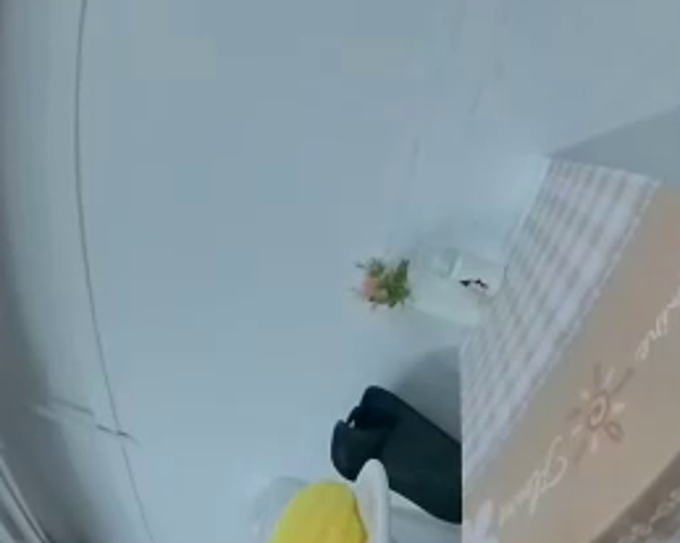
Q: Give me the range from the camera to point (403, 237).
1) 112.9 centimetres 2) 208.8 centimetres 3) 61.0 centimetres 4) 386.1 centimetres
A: 1
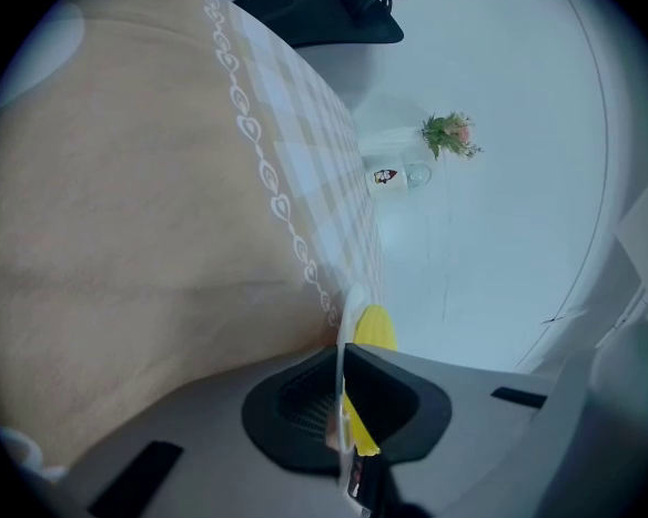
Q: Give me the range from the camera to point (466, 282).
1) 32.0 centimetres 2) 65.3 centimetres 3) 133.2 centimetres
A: 2
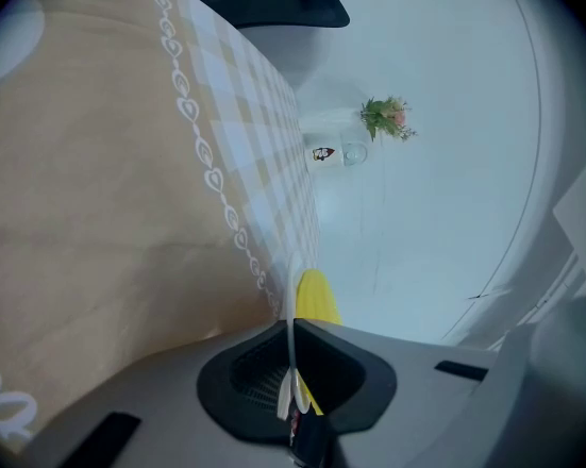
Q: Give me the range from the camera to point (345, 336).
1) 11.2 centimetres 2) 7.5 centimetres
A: 2
